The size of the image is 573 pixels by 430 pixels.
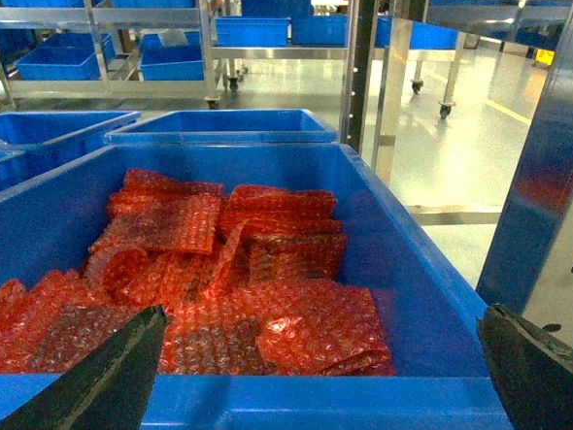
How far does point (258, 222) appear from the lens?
0.461m

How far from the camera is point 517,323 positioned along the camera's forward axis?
0.091m

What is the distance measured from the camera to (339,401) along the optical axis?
12.9cm

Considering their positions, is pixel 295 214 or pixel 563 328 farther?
pixel 295 214

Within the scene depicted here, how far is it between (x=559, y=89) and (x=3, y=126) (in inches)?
44.38

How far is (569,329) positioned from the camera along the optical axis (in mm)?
252

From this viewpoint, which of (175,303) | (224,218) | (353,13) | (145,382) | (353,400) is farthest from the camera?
(353,13)

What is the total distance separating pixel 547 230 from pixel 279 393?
18.2 centimetres

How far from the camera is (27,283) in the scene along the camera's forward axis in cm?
34.9

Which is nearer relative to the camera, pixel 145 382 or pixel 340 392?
pixel 145 382

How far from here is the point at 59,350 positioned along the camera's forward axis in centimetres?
23.9

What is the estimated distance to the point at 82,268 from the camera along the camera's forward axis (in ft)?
1.428

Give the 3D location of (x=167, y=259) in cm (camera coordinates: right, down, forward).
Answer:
(-12.0, 4.5, 39.3)

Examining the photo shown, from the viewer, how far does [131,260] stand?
0.363m

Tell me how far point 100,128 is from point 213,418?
2.471 feet

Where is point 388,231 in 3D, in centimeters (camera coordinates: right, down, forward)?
(7.6, 1.2, 29.0)

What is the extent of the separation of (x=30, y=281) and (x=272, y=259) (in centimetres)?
23.2

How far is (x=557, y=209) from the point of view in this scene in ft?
0.696

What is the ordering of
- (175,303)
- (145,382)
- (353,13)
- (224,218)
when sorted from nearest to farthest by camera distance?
(145,382), (175,303), (224,218), (353,13)

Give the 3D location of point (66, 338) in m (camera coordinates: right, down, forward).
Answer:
(-0.144, 0.081, 0.250)

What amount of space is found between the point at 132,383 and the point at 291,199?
41.0cm

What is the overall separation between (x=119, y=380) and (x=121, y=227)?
41.2cm

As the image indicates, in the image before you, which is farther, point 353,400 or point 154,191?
point 154,191
